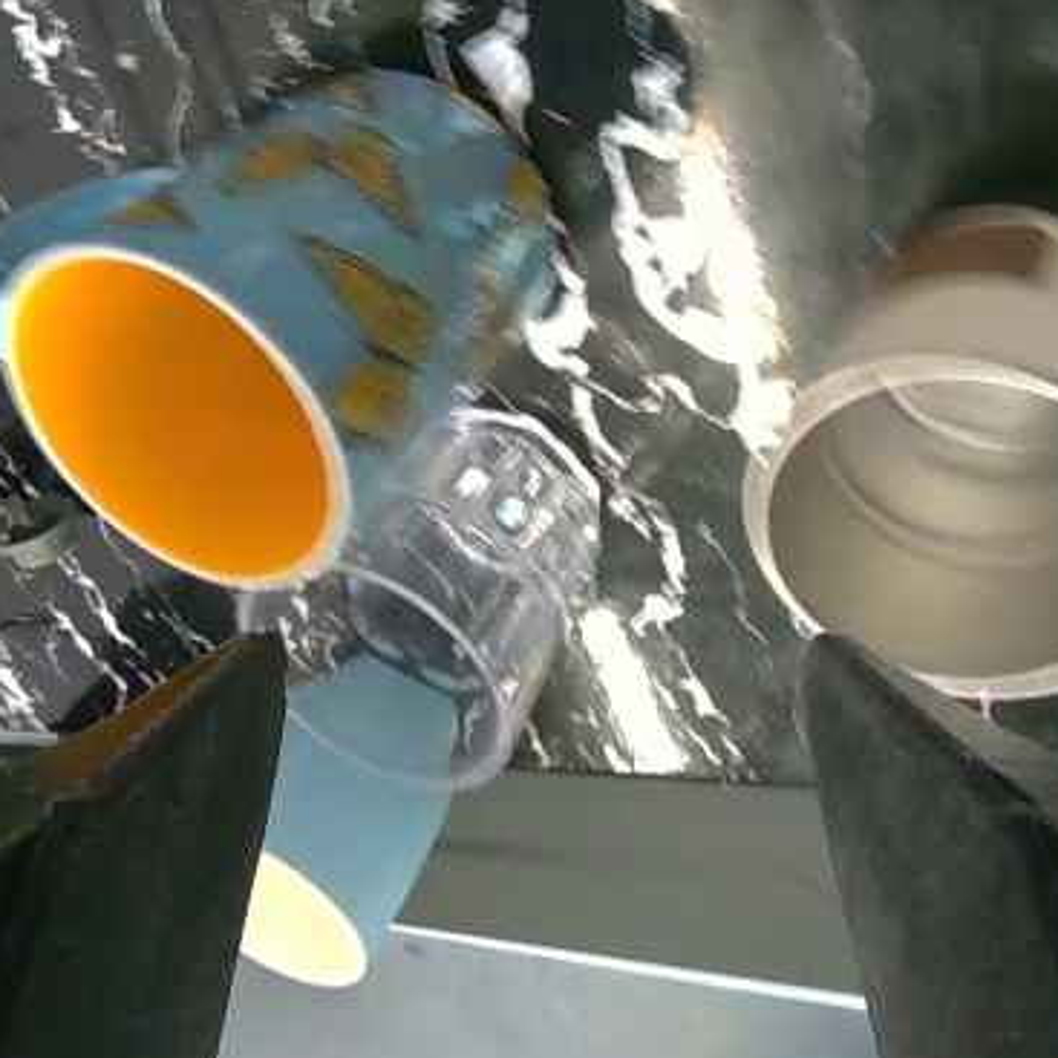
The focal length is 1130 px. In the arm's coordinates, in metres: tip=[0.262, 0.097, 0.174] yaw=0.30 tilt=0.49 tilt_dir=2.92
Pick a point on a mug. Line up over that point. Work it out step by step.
Mug: at (211, 393)
Going straight down, the gripper lands at: (834, 216)
Error right in the picture ≈ -0.128 m
Error up in the picture ≈ -0.034 m
Picture right, in the arm's axes = (cos(yaw), sin(yaw)) = (cos(0.30), sin(0.30)) = (0.955, 0.296)
Picture up, in the arm's axes = (-sin(yaw), cos(yaw)) = (-0.296, 0.955)
Move = error right × picture right + error up × picture up = -0.128 × (0.955, 0.296) + (-0.034) × (-0.296, 0.955) = (-0.112, -0.070) m
Goal = tip + move = (0.262, 0.097) + (-0.112, -0.070) = (0.150, 0.027) m
Length of the move = √((-0.112)² + (-0.070)²) = 0.132 m
Lined up before moving (within 0.02 m)? 0.132 ≥ 0.02, so no
